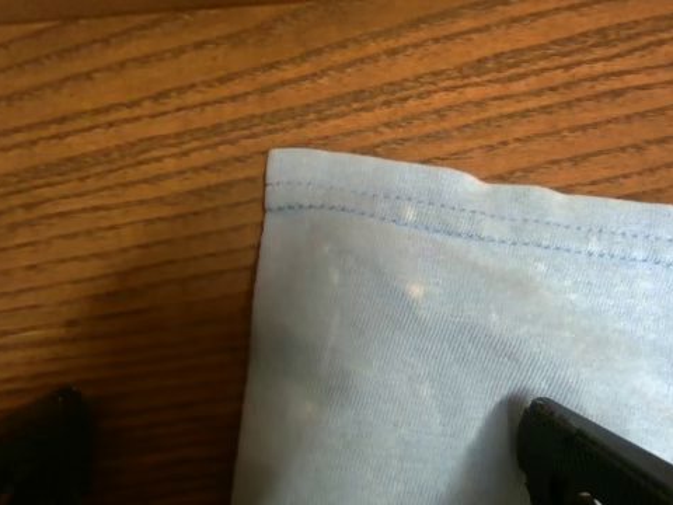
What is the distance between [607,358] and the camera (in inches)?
4.24

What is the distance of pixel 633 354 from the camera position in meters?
0.11

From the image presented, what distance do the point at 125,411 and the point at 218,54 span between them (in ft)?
0.30

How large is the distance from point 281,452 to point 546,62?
0.12 m

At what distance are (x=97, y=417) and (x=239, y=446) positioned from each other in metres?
0.03

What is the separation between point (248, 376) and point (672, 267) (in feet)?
0.34

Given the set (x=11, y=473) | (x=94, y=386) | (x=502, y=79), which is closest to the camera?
(x=11, y=473)

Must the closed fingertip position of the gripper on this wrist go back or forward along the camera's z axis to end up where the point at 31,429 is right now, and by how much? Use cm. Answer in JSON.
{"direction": "back", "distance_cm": 2.2}

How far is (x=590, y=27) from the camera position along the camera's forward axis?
129 mm

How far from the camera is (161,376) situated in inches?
3.89

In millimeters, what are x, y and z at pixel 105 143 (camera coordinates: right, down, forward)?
(-57, -27, 109)

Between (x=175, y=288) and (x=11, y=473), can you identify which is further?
(x=175, y=288)

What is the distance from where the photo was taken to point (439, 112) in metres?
0.12

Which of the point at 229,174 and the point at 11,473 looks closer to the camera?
the point at 11,473

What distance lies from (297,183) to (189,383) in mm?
52

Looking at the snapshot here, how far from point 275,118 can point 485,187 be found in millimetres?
55

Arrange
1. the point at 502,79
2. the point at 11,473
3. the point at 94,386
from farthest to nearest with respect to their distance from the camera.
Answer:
the point at 502,79, the point at 94,386, the point at 11,473

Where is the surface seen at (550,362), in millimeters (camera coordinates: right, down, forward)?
(48, 25, 106)

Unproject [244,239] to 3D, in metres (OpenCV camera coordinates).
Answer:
(-0.022, -0.003, 0.107)

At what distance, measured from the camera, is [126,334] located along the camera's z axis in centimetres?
10.0

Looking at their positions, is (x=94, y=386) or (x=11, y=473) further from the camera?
(x=94, y=386)

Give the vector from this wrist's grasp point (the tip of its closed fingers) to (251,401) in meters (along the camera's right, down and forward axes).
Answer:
(-0.012, -0.001, 0.004)

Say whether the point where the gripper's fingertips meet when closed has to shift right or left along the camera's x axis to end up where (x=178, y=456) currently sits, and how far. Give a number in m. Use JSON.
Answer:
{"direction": "left", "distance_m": 0.027}

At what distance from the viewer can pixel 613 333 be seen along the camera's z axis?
109 mm

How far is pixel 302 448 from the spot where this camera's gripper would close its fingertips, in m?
0.009

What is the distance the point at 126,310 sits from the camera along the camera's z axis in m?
0.10

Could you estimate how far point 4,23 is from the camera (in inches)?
4.44
